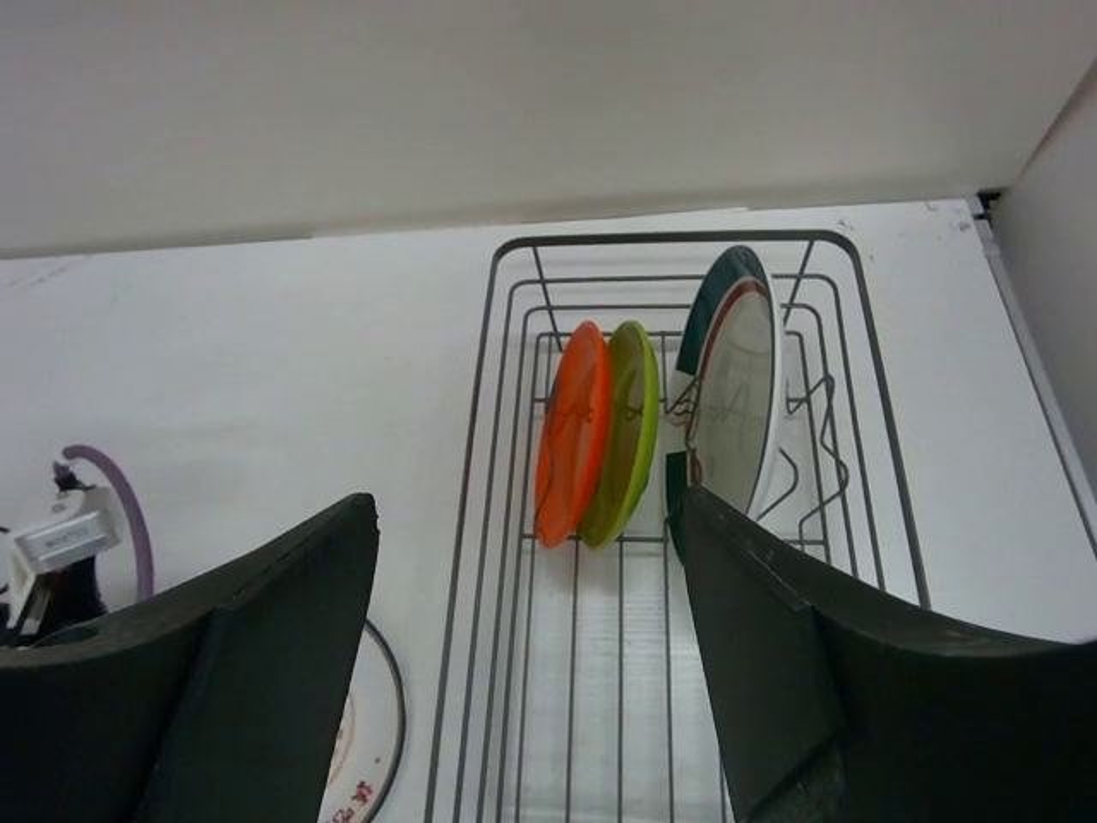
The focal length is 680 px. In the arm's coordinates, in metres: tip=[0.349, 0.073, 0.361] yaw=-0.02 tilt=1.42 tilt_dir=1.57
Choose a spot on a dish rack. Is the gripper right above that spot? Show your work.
Dish rack: at (573, 715)
Where the gripper would land: (605, 712)
Error right in the image ≈ -0.020 m
Error up in the image ≈ -0.001 m
Image right, in the arm's axes = (cos(yaw), sin(yaw)) = (cos(-0.02), sin(-0.02)) = (1.000, -0.020)
Image up, in the arm's axes = (-sin(yaw), cos(yaw)) = (0.020, 1.000)
Move = error right · image right + error up · image up = -0.020 · (1.000, -0.020) + (-0.001) · (0.020, 1.000) = (-0.020, -0.001) m
Goal = tip + move = (0.349, 0.073) + (-0.020, -0.001) = (0.329, 0.072) m
Length of the move = √((-0.020)² + (-0.001)²) = 0.02002 m
Lined up (within 0.02 m)? 0.02002 ≥ 0.02, so no
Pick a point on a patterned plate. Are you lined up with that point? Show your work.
Patterned plate: at (367, 753)
Where the gripper would land: (605, 712)
Error right in the image ≈ -0.153 m
Error up in the image ≈ -0.022 m
Image right, in the arm's axes = (cos(yaw), sin(yaw)) = (cos(-0.02), sin(-0.02)) = (1.000, -0.020)
Image up, in the arm's axes = (-sin(yaw), cos(yaw)) = (0.020, 1.000)
Move = error right · image right + error up · image up = -0.153 · (1.000, -0.020) + (-0.022) · (0.020, 1.000) = (-0.153, -0.019) m
Goal = tip + move = (0.349, 0.073) + (-0.153, -0.019) = (0.196, 0.054) m
Length of the move = √((-0.153)² + (-0.019)²) = 0.154 m
Lined up (within 0.02 m)? 0.154 ≥ 0.02, so no
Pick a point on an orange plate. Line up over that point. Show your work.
Orange plate: at (576, 419)
Where the gripper would land: (605, 712)
Error right in the image ≈ -0.004 m
Error up in the image ≈ 0.153 m
Image right, in the arm's axes = (cos(yaw), sin(yaw)) = (cos(-0.02), sin(-0.02)) = (1.000, -0.020)
Image up, in the arm's axes = (-sin(yaw), cos(yaw)) = (0.020, 1.000)
Move = error right · image right + error up · image up = -0.004 · (1.000, -0.020) + 0.153 · (0.020, 1.000) = (-0.001, 0.153) m
Goal = tip + move = (0.349, 0.073) + (-0.001, 0.153) = (0.348, 0.226) m
Length of the move = √((-0.001)² + 0.153²) = 0.153 m
Lined up before the move (within 0.02 m)? 0.153 ≥ 0.02, so no
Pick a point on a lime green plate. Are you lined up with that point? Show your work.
Lime green plate: at (635, 415)
Where the gripper would land: (605, 712)
Error right in the image ≈ 0.030 m
Error up in the image ≈ 0.137 m
Image right, in the arm's axes = (cos(yaw), sin(yaw)) = (cos(-0.02), sin(-0.02)) = (1.000, -0.020)
Image up, in the arm's axes = (-sin(yaw), cos(yaw)) = (0.020, 1.000)
Move = error right · image right + error up · image up = 0.030 · (1.000, -0.020) + 0.137 · (0.020, 1.000) = (0.033, 0.136) m
Goal = tip + move = (0.349, 0.073) + (0.033, 0.136) = (0.382, 0.209) m
Length of the move = √(0.033² + 0.136²) = 0.140 m
Lined up (within 0.02 m)? 0.140 ≥ 0.02, so no
